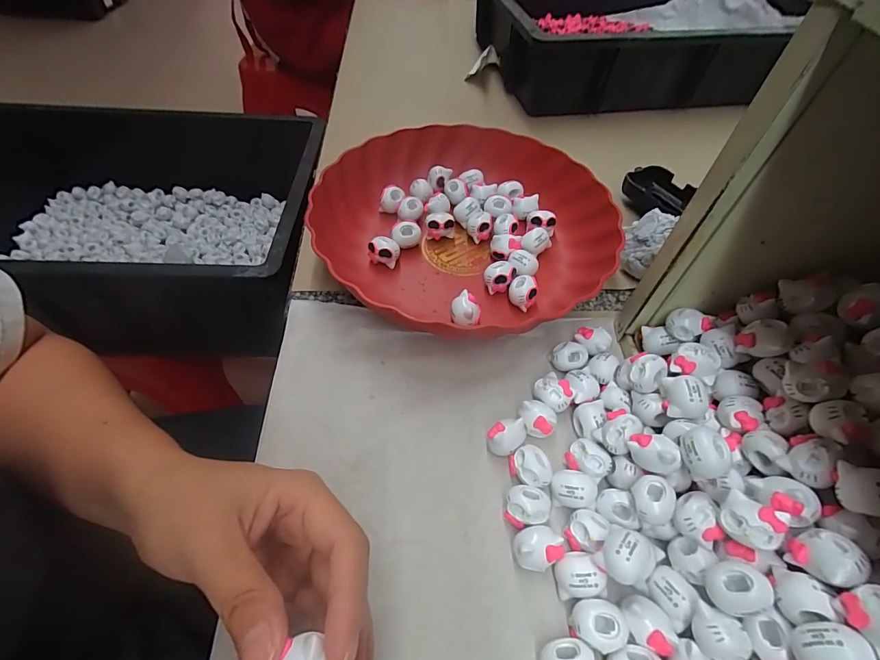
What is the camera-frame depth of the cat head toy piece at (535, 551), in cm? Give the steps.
Opposite edges: (512, 548), (565, 548)
Actual size parallel to the image plane ≈ 2.9 cm
Apparent size = 565 − 512 = 53 px
Focal length ≈ 420 px
Depth = focal length × actual size / apparent size = 420 × 2.9 / 53 = 23.0 cm
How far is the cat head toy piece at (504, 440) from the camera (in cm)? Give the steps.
Opposite edges: (486, 437), (526, 437)
Actual size parallel to the image plane ≈ 2.5 cm
Apparent size = 526 − 486 = 40 px
Depth = focal length × actual size / apparent size = 420 × 2.5 / 40 = 26.2 cm
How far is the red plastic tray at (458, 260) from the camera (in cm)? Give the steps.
Opposite edges: (307, 230), (623, 230)
Actual size parallel to the image plane ≈ 27.0 cm
Apparent size = 623 − 307 = 316 px
Depth = focal length × actual size / apparent size = 420 × 27.0 / 316 = 35.9 cm
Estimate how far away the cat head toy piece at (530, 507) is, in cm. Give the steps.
Opposite edges: (503, 509), (551, 508)
Actual size parallel to the image plane ≈ 2.8 cm
Apparent size = √((551 − 503)² + (509 − 508)²) = 48 px
Depth = focal length × actual size / apparent size = 420 × 2.8 / 48 = 24.5 cm
